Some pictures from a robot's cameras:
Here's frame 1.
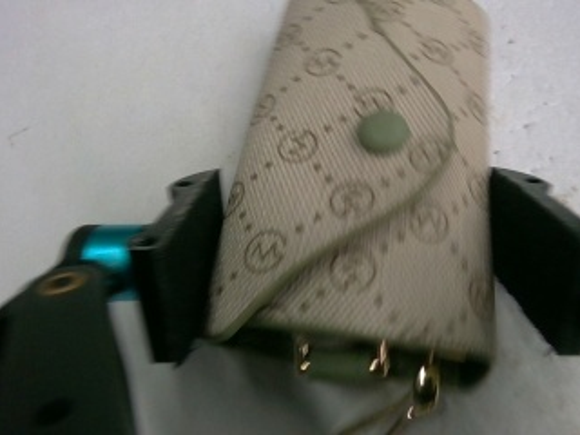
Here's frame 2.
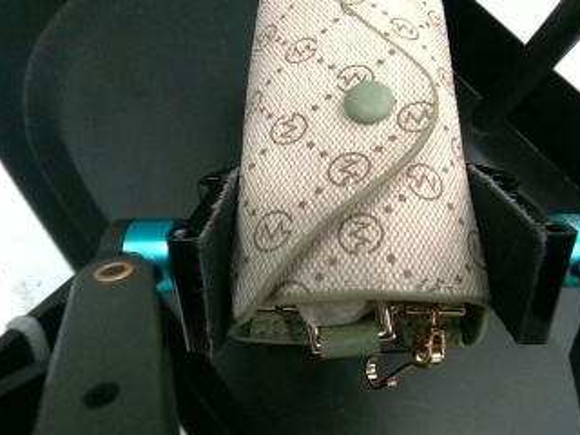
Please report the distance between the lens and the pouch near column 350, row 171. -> Approximately 0.079m
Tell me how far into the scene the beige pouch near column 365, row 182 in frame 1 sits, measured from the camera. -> Approximately 0.075m
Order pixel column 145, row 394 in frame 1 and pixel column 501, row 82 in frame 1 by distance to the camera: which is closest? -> Pixel column 145, row 394 in frame 1
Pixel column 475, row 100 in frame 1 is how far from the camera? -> Approximately 0.092m
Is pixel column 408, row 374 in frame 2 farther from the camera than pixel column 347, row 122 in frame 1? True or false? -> True
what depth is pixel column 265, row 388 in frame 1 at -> Approximately 0.089m
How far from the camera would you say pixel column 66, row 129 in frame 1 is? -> Approximately 0.127m
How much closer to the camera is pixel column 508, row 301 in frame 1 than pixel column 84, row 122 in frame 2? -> 0.057m
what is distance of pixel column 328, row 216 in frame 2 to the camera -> Approximately 0.076m
